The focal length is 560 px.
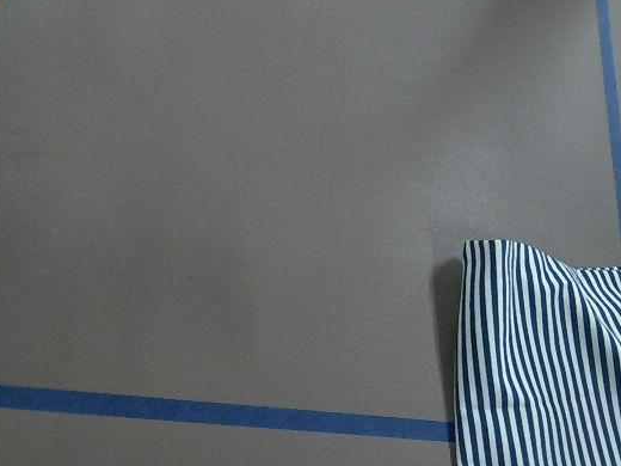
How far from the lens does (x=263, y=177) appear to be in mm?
312

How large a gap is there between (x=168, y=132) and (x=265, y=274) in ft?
0.315

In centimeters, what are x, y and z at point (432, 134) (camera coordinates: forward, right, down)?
(34.0, 7.5, -6.1)

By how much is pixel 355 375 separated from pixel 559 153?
0.197m

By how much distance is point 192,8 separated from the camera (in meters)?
0.339

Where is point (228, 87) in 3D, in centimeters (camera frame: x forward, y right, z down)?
(32.6, -4.7, -8.4)

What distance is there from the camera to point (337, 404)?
279 millimetres

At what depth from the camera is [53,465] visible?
0.250 metres

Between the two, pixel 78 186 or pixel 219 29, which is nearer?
pixel 78 186

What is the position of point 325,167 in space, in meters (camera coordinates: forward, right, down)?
(0.321, 0.009, -0.038)

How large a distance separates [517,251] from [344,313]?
0.107 m

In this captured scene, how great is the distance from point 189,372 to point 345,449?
8.6 centimetres

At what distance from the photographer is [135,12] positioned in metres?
0.331

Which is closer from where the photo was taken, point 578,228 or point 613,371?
point 613,371

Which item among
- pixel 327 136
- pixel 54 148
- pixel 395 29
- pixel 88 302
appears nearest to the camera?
pixel 88 302

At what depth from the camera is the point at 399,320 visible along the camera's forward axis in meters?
0.299

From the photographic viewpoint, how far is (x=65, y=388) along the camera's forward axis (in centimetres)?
26.1

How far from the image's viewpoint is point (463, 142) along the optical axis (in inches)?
13.47

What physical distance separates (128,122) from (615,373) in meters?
0.304

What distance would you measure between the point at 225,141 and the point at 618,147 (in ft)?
0.841

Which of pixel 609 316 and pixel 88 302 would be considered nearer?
pixel 88 302

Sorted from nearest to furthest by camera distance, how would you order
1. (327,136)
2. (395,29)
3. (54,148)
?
(54,148) → (327,136) → (395,29)

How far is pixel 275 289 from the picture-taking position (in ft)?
0.960
